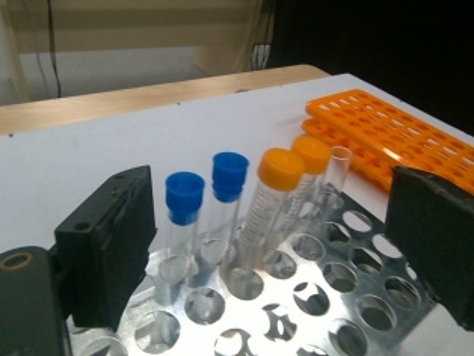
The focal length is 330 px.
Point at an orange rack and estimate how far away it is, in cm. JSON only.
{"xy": [358, 122], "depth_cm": 38.7}
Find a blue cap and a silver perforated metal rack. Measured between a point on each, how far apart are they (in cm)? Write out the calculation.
Blue cap: at (228, 162), depth ≈ 14.4 cm
Silver perforated metal rack: at (334, 302), depth ≈ 16.1 cm
Gap across the image ≈ 8.5 cm
Depth gap = 16.1 − 14.4 = 1.7 cm
Distance = √(gap across the image² + depth gap²) = √(8.5² + 1.7²) = 8.7 cm
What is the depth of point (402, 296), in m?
0.171
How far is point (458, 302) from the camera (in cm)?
7.5
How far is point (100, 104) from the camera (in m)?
0.453
